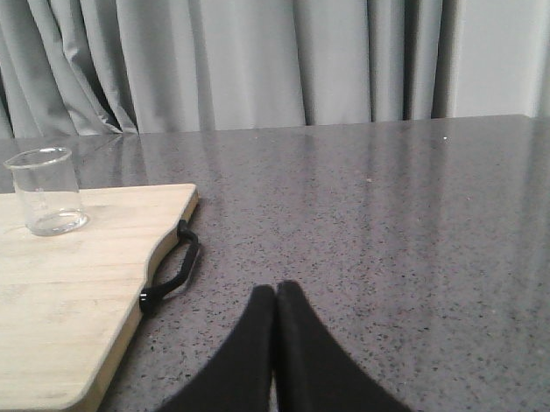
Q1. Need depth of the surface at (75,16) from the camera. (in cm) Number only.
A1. 67.3

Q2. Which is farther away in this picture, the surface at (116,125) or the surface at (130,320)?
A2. surface at (116,125)

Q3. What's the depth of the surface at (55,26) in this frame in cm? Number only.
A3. 68.2

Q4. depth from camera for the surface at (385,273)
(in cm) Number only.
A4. 30.3

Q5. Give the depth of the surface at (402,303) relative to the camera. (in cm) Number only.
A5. 27.0

